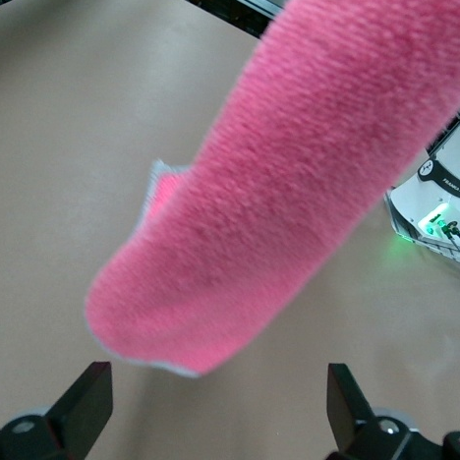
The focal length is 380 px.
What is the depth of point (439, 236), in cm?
86.7
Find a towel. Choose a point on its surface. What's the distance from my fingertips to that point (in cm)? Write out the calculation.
Where the fingertips would meet: pixel (220, 372), depth ≈ 16.4 cm
Towel: pixel (354, 79), depth ≈ 15.9 cm
Forward = object depth - fingertip depth = 15.9 - 16.4 = -0.5 cm
Right of the fingertips ≈ 5.6 cm
Down from the fingertips ≈ -12.5 cm
Distance = √(forward² + right² + down²) = √((-0.5)² + 5.6² + (-12.5)²) = 13.7 cm
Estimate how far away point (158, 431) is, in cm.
37.5
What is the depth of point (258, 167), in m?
0.185
